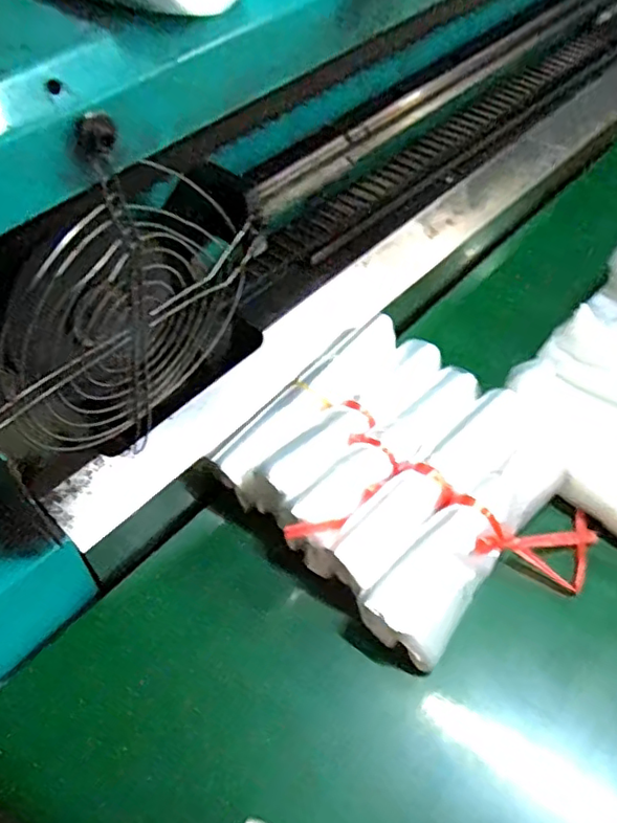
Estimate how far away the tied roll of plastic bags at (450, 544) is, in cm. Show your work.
Endpoints: (530, 434), (385, 645)
Actual size ~ 19.4 cm
Size in the image = sqrt((530 - 385)**2 + (645 - 434)**2) = 256 px
Focal length ~ 610 px
Distance = focal length * actual size / size in the image = 610 * 19.4 / 256 = 46.2 cm
